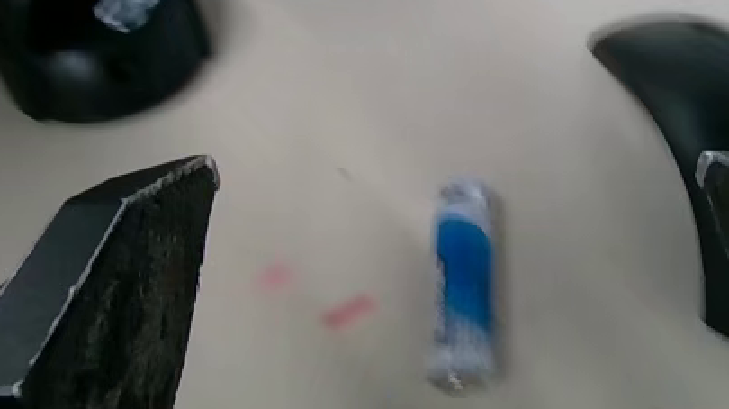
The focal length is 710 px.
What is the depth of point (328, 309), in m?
0.147
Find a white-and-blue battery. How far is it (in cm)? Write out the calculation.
Position in the image: (459, 364)
Edge pixels: (440, 286), (492, 286)
Apparent span = 492 − 440 = 52 px
True span ≈ 1.1 cm
Depth = focal length × true span ÷ apparent span = 710 × 1.1 ÷ 52 = 15.0 cm
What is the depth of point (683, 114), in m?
0.168
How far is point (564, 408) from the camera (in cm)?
13.2
